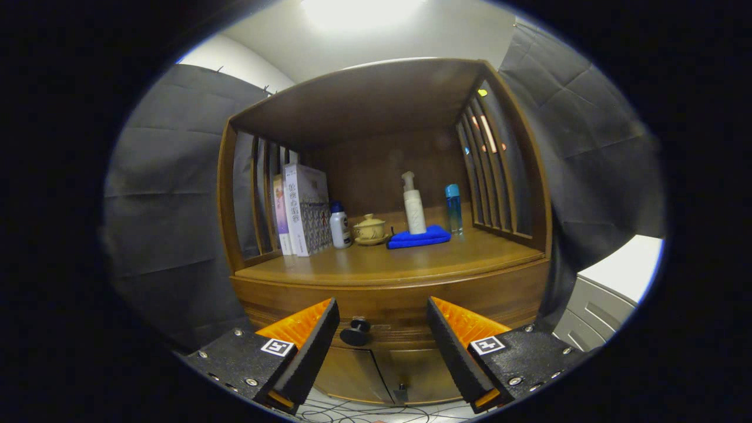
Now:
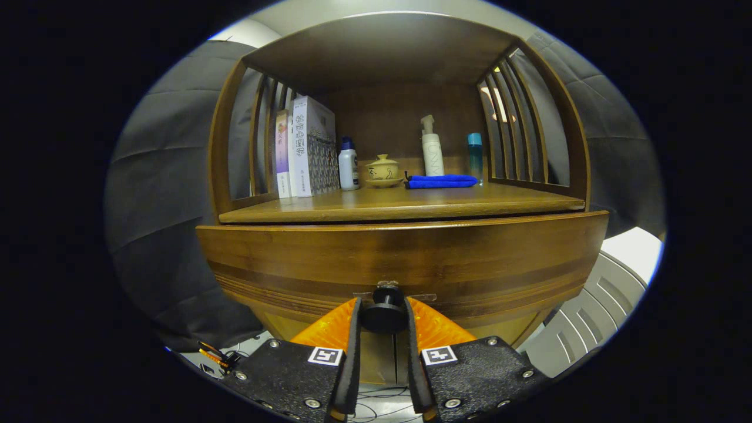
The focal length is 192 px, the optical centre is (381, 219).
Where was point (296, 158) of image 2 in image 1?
[293, 224]
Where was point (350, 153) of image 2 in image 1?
[340, 215]
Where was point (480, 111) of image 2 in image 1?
[459, 154]
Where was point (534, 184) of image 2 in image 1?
[506, 233]
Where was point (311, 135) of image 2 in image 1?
[304, 202]
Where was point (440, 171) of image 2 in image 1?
[421, 226]
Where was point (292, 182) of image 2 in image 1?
[292, 243]
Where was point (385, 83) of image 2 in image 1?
[368, 137]
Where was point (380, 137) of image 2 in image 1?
[369, 190]
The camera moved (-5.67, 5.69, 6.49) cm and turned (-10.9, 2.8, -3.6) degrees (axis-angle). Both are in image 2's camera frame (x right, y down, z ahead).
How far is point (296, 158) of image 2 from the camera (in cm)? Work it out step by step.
In image 1: (293, 224)
Lens distortion: too large to triangulate
Depth ~ 33.2 cm
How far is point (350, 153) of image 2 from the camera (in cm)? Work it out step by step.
In image 1: (340, 215)
Lens distortion: too large to triangulate
Depth ~ 39.3 cm
